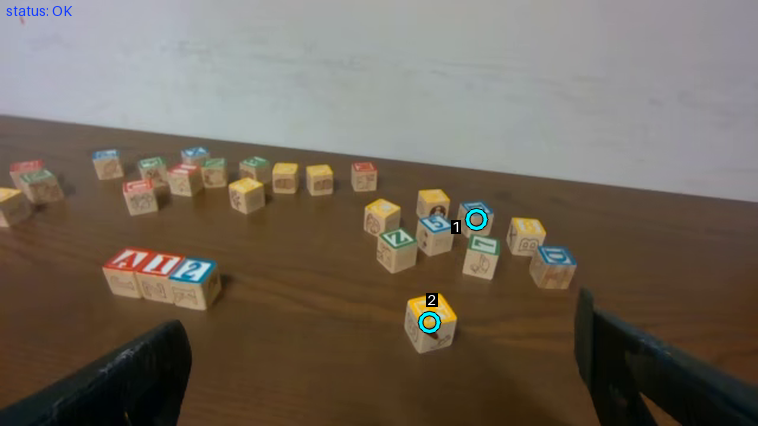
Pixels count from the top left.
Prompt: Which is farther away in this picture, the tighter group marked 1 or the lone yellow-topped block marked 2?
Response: the tighter group

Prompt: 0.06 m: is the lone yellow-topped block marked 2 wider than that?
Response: no

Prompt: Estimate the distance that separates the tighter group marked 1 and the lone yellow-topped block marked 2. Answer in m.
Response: 0.175 m

